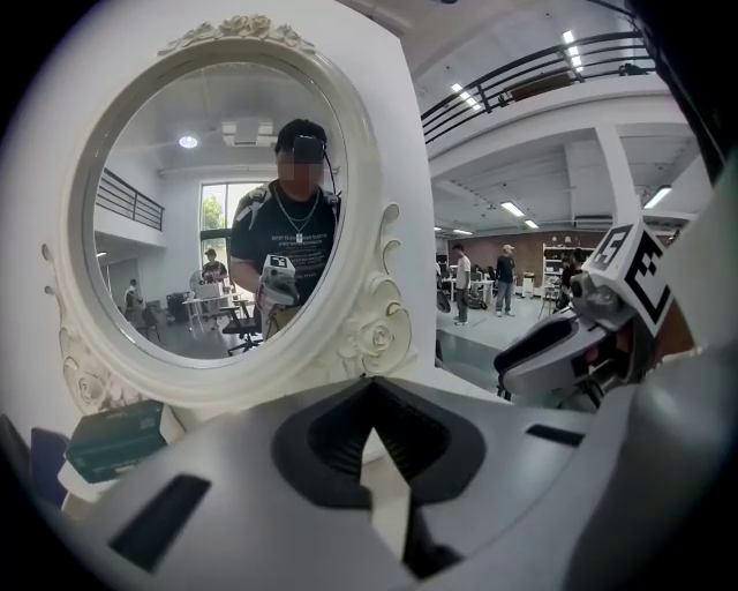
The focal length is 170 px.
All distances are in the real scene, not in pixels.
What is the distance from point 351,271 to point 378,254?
0.201ft

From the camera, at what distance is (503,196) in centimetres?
313.8

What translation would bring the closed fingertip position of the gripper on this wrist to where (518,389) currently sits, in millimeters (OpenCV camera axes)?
(123, 32, 5)

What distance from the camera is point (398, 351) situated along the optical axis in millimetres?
329

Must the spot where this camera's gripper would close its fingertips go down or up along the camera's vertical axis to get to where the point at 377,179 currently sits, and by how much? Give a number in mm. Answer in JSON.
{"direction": "up", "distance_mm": 242}

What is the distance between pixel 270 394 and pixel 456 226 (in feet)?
17.498

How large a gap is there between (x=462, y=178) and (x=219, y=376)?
149.99 inches

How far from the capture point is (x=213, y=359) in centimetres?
19.1

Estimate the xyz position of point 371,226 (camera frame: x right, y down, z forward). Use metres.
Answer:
(0.002, -0.103, 0.259)

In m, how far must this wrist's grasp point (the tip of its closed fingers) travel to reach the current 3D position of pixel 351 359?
0.186

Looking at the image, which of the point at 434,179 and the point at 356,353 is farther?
the point at 434,179

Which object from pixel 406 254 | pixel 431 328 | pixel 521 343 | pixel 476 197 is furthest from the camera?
pixel 476 197

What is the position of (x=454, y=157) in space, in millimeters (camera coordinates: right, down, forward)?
(1210, -1950, 1977)

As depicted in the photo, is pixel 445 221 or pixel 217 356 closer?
pixel 217 356

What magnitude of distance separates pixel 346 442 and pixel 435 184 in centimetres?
343.5

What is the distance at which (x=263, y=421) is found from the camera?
4.8 cm

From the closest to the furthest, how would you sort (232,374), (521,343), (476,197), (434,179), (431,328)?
(521,343), (232,374), (431,328), (434,179), (476,197)

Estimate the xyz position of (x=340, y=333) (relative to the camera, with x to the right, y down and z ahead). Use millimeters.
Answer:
(-47, 62, 269)

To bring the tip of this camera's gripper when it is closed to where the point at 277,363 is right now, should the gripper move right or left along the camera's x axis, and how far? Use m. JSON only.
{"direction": "left", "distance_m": 0.133}

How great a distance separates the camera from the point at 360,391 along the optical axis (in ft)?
0.293

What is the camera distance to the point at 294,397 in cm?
7.3

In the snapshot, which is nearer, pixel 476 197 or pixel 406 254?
pixel 406 254

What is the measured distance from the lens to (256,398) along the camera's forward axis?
20.1 centimetres

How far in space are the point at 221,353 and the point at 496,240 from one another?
6.286 metres

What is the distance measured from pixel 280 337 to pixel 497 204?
5.180 m

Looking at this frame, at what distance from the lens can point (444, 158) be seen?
6.899 feet

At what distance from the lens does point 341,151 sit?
0.798 feet
